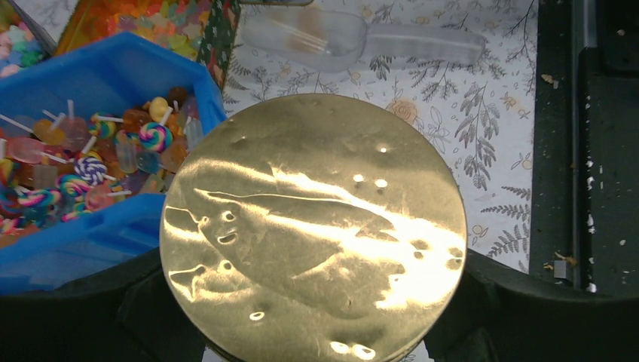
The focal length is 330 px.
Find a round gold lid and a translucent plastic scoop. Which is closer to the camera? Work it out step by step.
Round gold lid: pixel (313, 231), depth: about 8.3 cm
Translucent plastic scoop: pixel (322, 38), depth: about 36.0 cm
Depths: 8.3 < 36.0
Answer: round gold lid
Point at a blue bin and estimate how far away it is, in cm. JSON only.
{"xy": [123, 71], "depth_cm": 25.8}
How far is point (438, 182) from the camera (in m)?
0.090
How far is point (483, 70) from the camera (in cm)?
31.3
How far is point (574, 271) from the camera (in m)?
0.241
